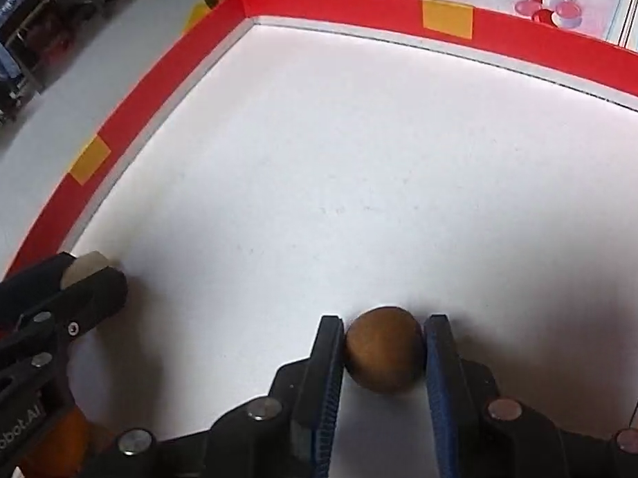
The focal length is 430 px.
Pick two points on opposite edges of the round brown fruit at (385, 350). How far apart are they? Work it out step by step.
Actual size ~ 2.5 cm
Endpoints: (385, 306), (385, 394)
Apparent size = 394 - 306 = 88 px
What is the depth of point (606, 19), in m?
0.19
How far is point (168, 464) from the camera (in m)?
0.07
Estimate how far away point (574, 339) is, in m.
0.12
